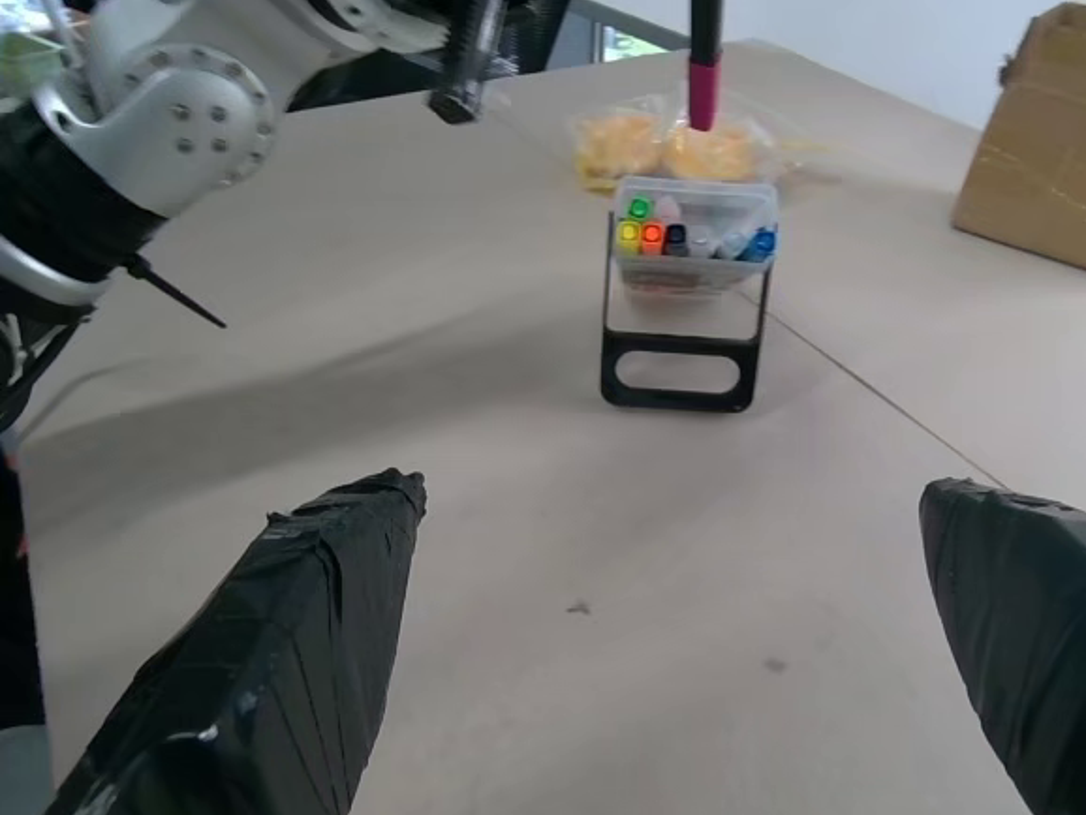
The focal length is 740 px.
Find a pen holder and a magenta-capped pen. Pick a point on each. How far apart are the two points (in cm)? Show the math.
Pen holder: pixel (696, 303), depth ≈ 45.3 cm
Magenta-capped pen: pixel (711, 49), depth ≈ 26.7 cm
Gap across the image ≈ 6.1 cm
Depth gap = 45.3 − 26.7 = 18.6 cm
Straight-line distance = √(gap across the image² + depth gap²) = √(6.1² + 18.6²) = 19.6 cm
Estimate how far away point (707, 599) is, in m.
0.297
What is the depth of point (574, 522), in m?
0.322
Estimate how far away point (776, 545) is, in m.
0.322
